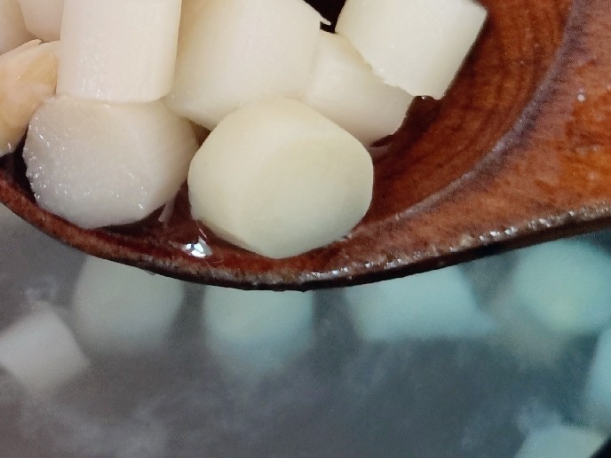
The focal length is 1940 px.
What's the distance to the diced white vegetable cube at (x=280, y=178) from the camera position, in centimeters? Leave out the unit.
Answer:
17.6
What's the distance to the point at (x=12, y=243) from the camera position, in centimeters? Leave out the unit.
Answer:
20.3
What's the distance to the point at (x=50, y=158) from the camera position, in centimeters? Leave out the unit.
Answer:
18.5
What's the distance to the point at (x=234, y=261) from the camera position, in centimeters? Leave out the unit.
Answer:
18.5
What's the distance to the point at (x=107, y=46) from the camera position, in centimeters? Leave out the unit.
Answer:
17.8
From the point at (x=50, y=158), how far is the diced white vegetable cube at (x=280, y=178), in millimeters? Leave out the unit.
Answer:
22
